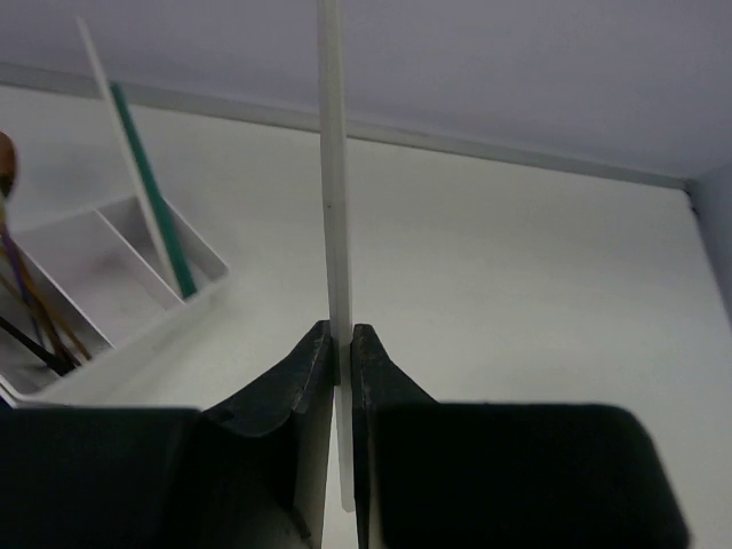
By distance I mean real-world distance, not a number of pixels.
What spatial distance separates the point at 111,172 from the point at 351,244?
23.8cm

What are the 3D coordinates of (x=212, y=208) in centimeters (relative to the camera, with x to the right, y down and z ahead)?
(-14.5, -7.0, 43.2)

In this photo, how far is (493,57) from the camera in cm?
45.6

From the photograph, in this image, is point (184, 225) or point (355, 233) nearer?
point (184, 225)

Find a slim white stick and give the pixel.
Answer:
[333, 206]

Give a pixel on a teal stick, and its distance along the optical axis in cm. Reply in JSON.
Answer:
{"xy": [154, 212], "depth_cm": 33.9}

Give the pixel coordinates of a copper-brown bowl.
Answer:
(6, 166)

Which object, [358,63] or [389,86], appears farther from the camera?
[389,86]

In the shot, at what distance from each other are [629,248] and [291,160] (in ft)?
1.543

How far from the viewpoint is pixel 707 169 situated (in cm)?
69.5

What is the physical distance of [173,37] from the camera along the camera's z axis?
408 millimetres

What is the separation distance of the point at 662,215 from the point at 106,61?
2.428 feet

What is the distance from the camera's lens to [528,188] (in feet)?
1.911

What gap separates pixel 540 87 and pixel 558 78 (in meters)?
0.021

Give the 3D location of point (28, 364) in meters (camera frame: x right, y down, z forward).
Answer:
(-0.252, 0.063, 0.333)

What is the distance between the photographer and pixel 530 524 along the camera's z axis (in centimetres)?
2.8

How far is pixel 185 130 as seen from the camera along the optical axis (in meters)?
0.450

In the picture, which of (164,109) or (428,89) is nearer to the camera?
(164,109)

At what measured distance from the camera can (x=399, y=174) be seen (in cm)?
52.0

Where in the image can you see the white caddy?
(137, 326)

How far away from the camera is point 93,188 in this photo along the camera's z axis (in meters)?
0.401
